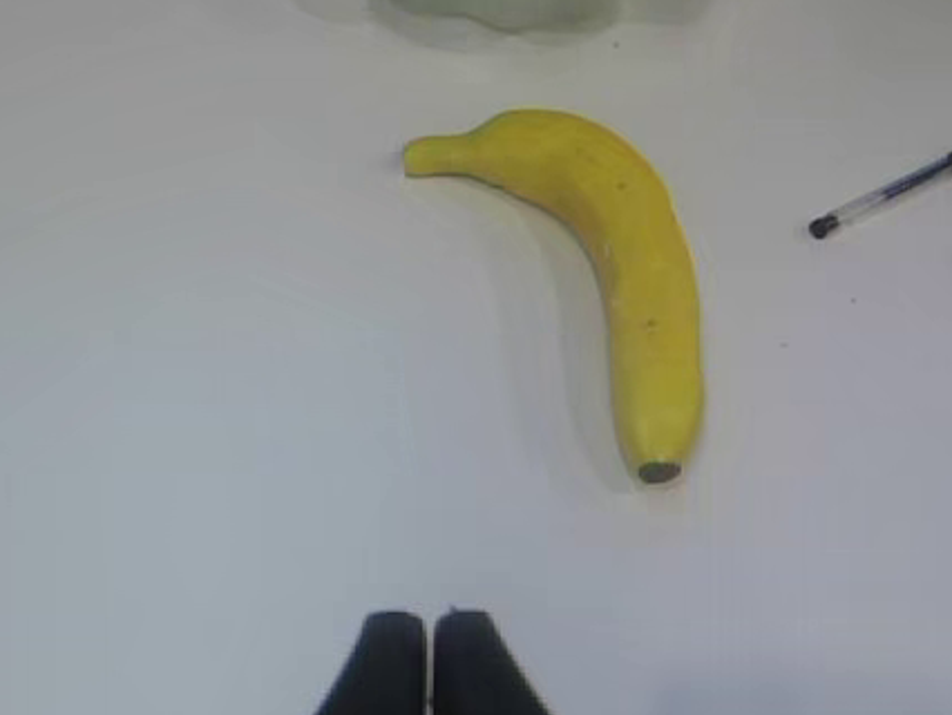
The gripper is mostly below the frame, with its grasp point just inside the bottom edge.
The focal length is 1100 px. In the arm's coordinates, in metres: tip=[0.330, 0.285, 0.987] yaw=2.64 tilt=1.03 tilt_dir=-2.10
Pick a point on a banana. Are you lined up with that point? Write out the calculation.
Banana: pixel (555, 159)
Spot straight below the gripper: below the picture
Gap right in the picture ≈ 0.066 m
Gap up in the picture ≈ 0.314 m
Picture right, in the arm's axes = (cos(yaw), sin(yaw)) = (cos(2.64), sin(2.64)) = (-0.877, 0.481)
Picture up, in the arm's axes = (-sin(yaw), cos(yaw)) = (-0.481, -0.877)
Move = gap right * picture right + gap up * picture up = 0.066 * (-0.877, 0.481) + 0.314 * (-0.481, -0.877) = (-0.209, -0.244) m
New position = tip + move = (0.330, 0.285) + (-0.209, -0.244) = (0.121, 0.041) m
Length of the move = sqrt((-0.209)^2 + (-0.244)^2) = 0.321 m
Lined up (within 0.02 m)? 0.321 >= 0.02, so no
